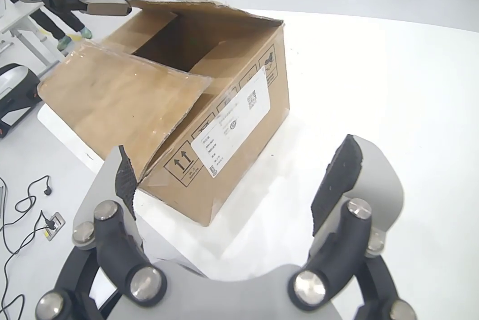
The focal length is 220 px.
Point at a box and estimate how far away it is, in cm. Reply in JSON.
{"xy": [193, 125], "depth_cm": 19.8}
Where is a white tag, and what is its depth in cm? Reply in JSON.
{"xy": [227, 131], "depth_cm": 24.0}
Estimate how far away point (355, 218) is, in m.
0.071
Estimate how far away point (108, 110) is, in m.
0.232
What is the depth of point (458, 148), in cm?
26.5
